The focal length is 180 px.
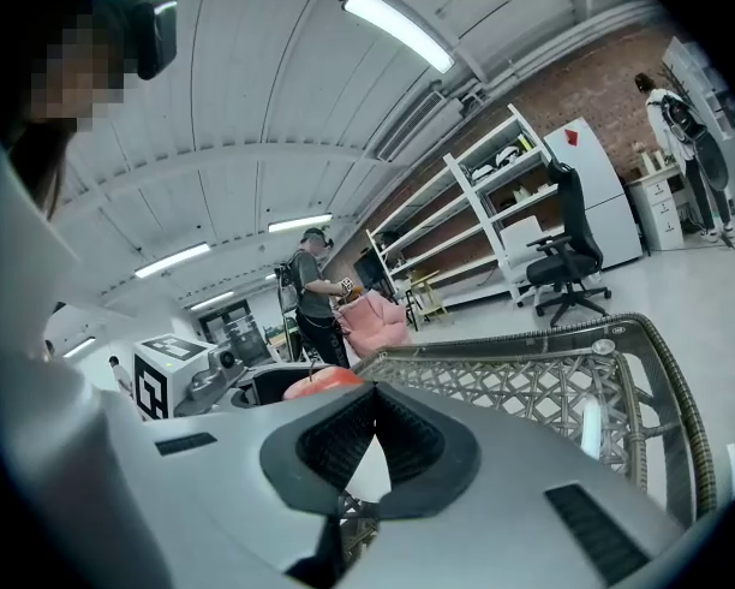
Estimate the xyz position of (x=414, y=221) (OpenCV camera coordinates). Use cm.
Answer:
(89.9, -138.9, 324.7)

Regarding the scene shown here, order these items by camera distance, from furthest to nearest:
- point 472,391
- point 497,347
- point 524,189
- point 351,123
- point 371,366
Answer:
point 351,123
point 524,189
point 371,366
point 497,347
point 472,391

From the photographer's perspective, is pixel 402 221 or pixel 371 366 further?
pixel 402 221

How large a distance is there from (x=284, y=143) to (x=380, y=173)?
6.458 feet

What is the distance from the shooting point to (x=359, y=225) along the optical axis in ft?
14.13

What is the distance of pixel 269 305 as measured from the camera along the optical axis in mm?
4793

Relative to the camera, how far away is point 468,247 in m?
2.61

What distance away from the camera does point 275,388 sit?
186mm

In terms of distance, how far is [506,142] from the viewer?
59.70 inches

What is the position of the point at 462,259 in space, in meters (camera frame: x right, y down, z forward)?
(1.583, -0.589, 2.760)

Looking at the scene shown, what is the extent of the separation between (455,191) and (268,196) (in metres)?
2.94

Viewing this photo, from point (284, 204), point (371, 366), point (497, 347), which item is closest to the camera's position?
point (497, 347)

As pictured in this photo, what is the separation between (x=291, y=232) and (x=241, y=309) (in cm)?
286.5

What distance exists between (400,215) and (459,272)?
1.40 meters

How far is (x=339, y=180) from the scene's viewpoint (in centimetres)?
288.1

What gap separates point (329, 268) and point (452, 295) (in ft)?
13.32

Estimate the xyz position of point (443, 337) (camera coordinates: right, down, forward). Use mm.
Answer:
(919, 520, 2060)

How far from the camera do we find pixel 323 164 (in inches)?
91.35

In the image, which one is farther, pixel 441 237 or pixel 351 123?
pixel 441 237

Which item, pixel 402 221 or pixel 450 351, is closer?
pixel 450 351

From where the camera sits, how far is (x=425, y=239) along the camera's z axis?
10.476 feet

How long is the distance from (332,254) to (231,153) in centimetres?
398.5

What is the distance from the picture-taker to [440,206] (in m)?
2.76
